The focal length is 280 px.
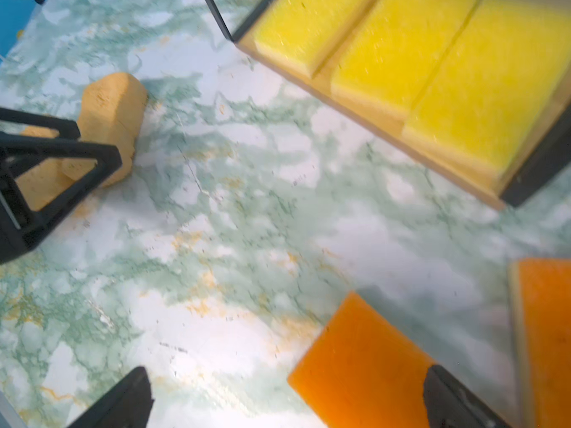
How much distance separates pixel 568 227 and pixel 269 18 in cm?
27.6

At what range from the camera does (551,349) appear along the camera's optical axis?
0.474 feet

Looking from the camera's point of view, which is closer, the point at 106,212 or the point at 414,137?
the point at 414,137

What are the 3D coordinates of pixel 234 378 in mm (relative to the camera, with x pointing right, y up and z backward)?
(-37, -114, -206)

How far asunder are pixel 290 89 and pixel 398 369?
236 mm

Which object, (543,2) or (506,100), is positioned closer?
(506,100)

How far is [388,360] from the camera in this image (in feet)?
0.542

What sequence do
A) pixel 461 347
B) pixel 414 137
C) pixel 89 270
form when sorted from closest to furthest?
pixel 461 347, pixel 414 137, pixel 89 270

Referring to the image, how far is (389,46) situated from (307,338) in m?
0.214

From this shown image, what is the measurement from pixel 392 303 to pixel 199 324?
0.487 feet

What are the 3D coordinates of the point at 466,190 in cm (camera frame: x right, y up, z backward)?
(12.8, 1.6, -20.0)

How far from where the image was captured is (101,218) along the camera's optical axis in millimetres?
293

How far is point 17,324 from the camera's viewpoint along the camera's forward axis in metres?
0.279

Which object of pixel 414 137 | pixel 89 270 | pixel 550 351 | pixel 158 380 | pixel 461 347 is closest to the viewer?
pixel 550 351

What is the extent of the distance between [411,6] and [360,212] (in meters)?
0.156

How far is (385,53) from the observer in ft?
0.712

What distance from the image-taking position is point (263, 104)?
278mm

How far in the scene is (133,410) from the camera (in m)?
0.086

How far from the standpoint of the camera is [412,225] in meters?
0.204

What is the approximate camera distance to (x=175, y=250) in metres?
0.254

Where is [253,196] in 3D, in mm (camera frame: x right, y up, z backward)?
(-27, 14, -249)

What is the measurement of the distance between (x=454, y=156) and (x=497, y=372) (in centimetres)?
12.8

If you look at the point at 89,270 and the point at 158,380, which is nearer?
the point at 158,380
